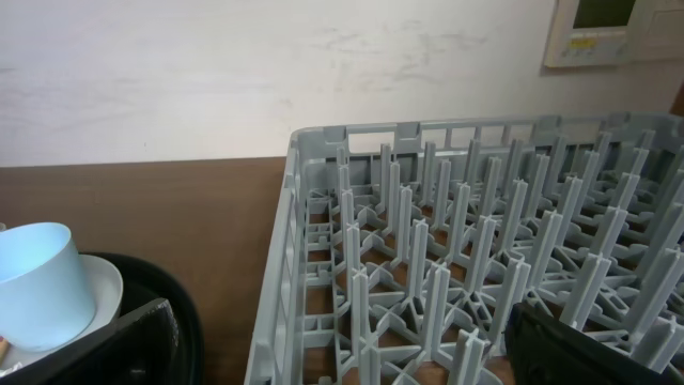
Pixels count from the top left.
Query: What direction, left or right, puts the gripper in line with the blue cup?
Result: left
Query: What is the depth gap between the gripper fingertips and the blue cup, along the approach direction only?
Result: 0.126m
